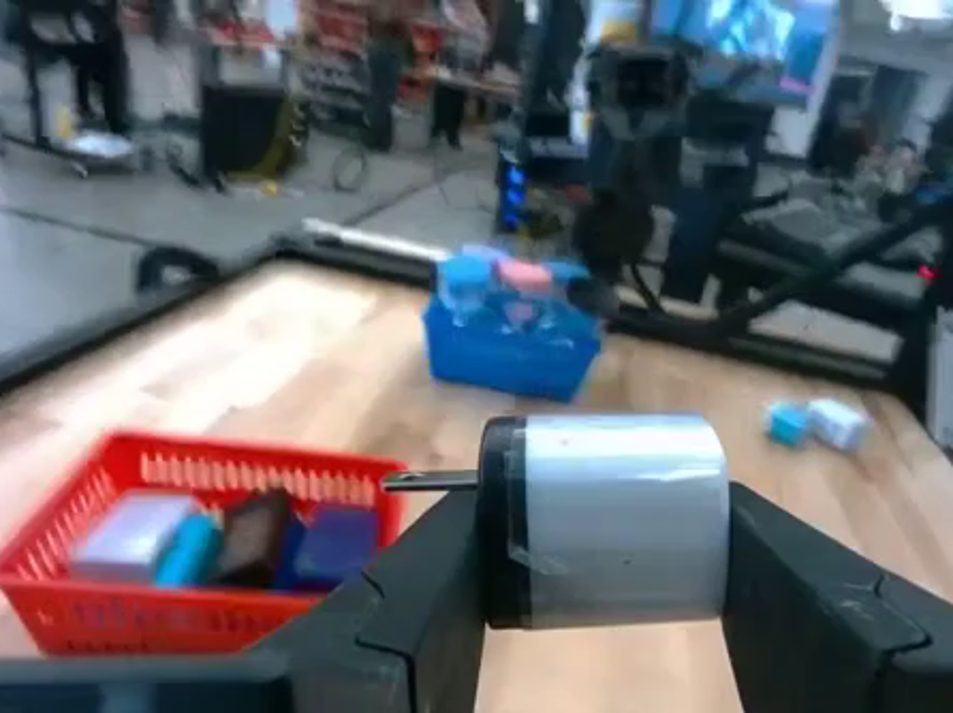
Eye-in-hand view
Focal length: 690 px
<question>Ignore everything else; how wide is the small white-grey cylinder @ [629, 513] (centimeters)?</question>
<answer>I'd estimate 2.7 centimeters.</answer>
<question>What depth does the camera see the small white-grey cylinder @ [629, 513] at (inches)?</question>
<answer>3.6 inches, roughly.</answer>
